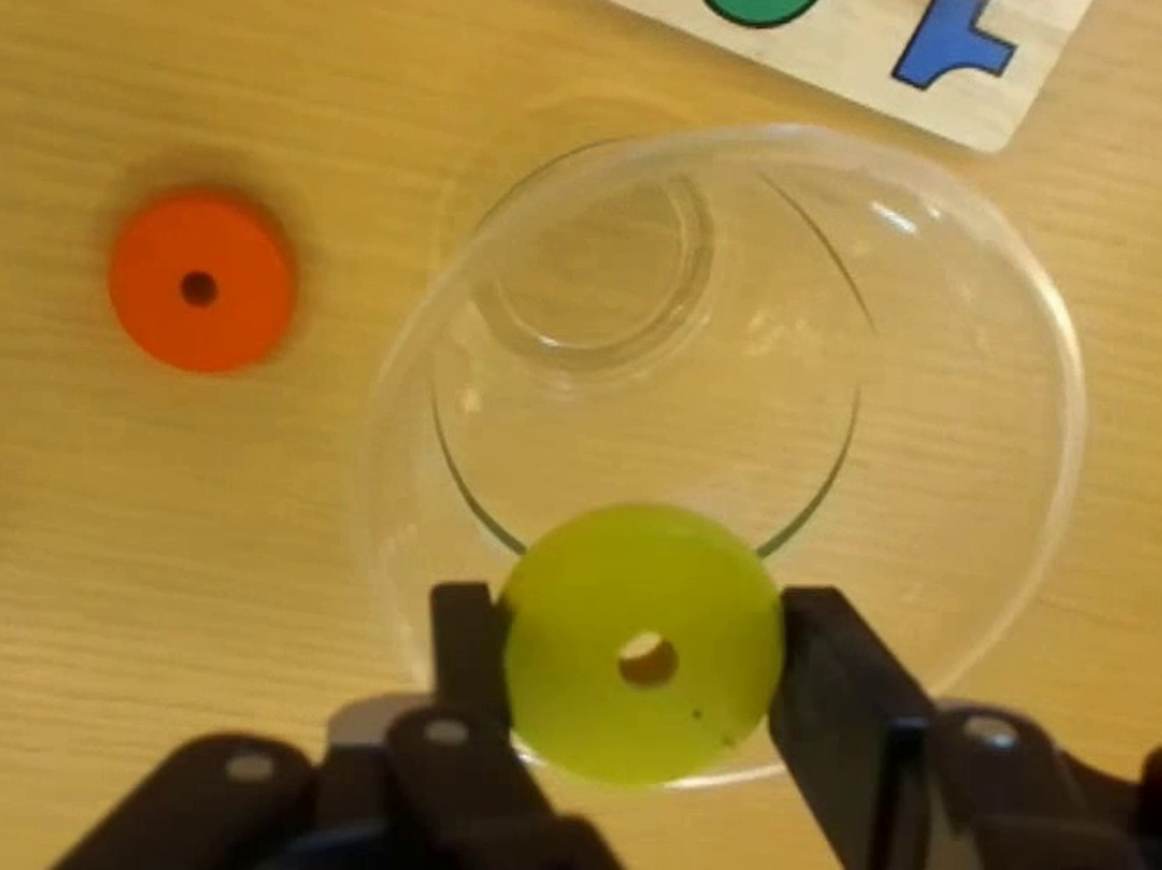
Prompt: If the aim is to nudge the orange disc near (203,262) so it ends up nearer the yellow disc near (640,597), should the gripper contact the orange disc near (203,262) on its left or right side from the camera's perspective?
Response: Left.

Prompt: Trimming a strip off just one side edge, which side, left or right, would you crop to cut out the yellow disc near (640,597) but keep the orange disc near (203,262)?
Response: Right.

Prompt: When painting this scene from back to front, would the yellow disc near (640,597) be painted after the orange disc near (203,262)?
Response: Yes.

